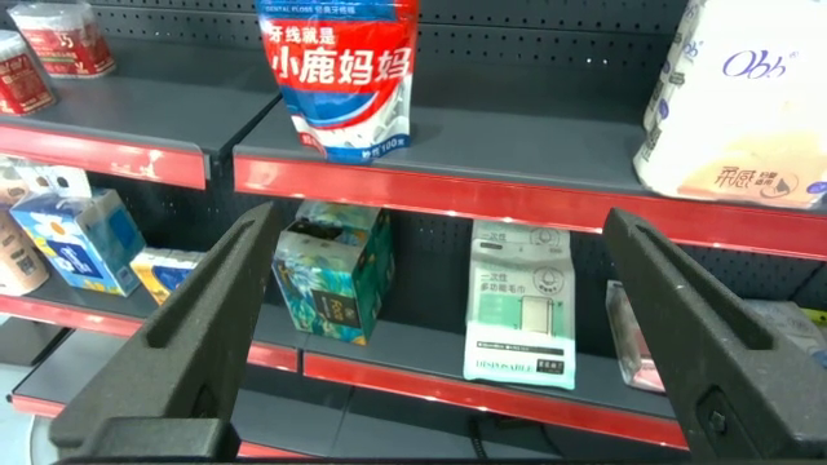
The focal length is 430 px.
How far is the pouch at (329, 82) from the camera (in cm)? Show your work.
Real size ≈ 12.4 cm
Endpoints: (277, 82), (411, 82)
Size in pixels = 411 − 277 = 134 px
Distance from the camera = focal length × real size ÷ size in pixels = 430 × 12.4 ÷ 134 = 39.8 cm
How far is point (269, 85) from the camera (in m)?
0.536
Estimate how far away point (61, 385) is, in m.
0.929
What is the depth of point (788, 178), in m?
0.354
